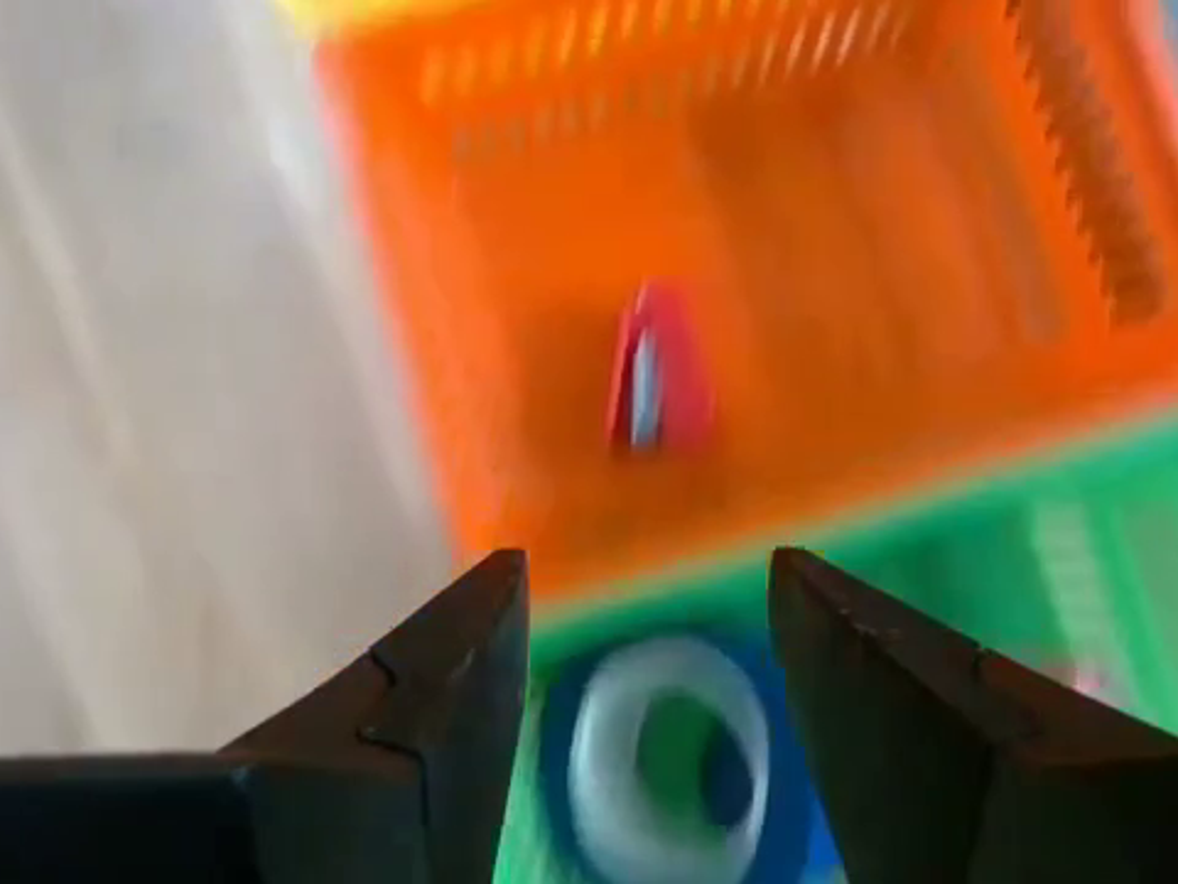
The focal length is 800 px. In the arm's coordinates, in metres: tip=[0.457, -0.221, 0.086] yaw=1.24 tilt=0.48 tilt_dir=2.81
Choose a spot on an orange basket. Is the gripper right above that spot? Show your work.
Orange basket: at (904, 180)
Where the gripper would land: (645, 569)
Gap right in the picture ~ 0.070 m
Gap up in the picture ~ 0.096 m
Picture right, in the arm's axes = (cos(yaw), sin(yaw)) = (cos(1.24), sin(1.24)) = (0.325, 0.946)
Picture up, in the arm's axes = (-sin(yaw), cos(yaw)) = (-0.946, 0.325)
Move = gap right * picture right + gap up * picture up = 0.070 * (0.325, 0.946) + 0.096 * (-0.946, 0.325) = (-0.068, 0.097) m
Target = tip + move = (0.457, -0.221) + (-0.068, 0.097) = (0.389, -0.124) m
Distance to move = sqrt((-0.068)**2 + 0.097**2) = 0.118 m
Lined up (within 0.02 m)? 0.118 >= 0.02, so no
